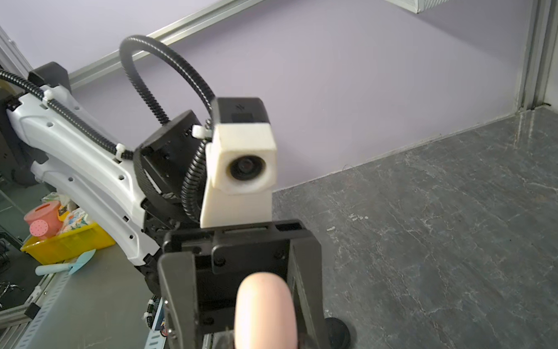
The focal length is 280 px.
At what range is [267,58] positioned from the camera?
59.7 centimetres

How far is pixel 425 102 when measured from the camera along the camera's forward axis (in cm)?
65.9

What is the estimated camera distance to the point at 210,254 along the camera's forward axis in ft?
0.574

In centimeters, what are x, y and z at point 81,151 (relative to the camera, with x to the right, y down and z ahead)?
(-23.2, -2.5, 31.8)

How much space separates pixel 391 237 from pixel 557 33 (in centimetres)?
49.9

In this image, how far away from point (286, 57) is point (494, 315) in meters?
0.524

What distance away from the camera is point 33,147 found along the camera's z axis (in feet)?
1.063

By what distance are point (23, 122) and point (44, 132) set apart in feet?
0.081

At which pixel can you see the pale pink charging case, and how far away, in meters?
(262,298), 0.089 meters

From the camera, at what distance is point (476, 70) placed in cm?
63.7

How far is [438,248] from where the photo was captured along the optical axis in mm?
446

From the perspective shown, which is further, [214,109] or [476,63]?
[476,63]

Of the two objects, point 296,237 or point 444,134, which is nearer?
point 296,237

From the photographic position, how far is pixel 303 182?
28.74 inches

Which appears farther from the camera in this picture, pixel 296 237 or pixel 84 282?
pixel 84 282

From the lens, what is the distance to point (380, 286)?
1.399 feet

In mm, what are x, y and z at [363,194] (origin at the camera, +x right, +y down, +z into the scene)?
(174, 40, 593)

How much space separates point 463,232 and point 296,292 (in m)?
0.397
